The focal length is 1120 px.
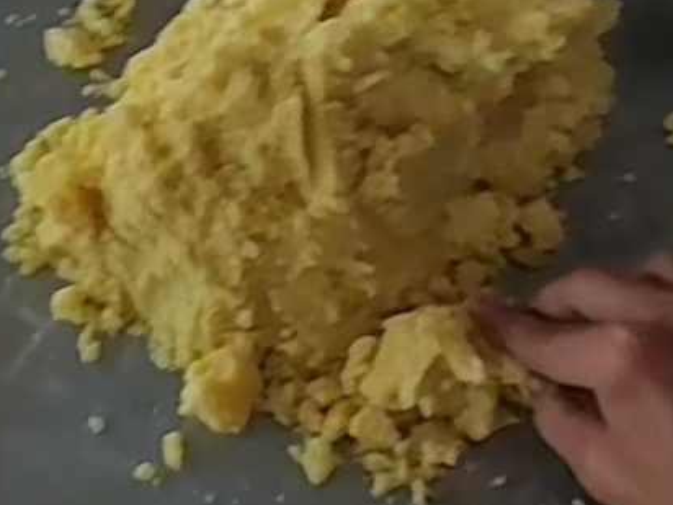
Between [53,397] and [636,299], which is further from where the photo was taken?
[53,397]

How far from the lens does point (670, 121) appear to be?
52.5cm

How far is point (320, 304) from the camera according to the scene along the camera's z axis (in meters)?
0.456

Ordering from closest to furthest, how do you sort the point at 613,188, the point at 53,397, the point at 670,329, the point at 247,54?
the point at 670,329, the point at 247,54, the point at 53,397, the point at 613,188

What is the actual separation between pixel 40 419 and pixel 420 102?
200 mm

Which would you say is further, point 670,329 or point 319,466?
point 319,466

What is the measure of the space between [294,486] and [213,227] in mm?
107

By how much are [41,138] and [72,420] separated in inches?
5.35

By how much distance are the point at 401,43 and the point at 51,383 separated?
200 mm

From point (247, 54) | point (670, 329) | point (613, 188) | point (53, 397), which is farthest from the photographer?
point (613, 188)

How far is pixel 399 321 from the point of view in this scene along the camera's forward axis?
45.3cm

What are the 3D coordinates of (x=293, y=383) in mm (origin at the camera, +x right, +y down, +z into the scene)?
(-18, 53, 458)

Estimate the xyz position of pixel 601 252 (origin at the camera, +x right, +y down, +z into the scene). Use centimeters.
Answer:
(11.8, 0.0, 51.0)

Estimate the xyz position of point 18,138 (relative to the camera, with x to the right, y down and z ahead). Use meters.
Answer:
(-0.148, -0.053, 0.515)

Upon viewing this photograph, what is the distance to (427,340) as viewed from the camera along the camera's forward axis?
0.426 metres

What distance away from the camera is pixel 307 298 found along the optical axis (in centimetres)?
45.6

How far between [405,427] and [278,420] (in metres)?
0.051

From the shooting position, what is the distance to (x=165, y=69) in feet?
1.533

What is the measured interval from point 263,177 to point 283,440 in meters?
0.107

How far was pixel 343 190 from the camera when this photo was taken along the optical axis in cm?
43.5

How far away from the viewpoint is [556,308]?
1.429 ft

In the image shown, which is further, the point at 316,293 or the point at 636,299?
the point at 316,293

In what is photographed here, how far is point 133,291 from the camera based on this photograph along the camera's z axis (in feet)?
1.549
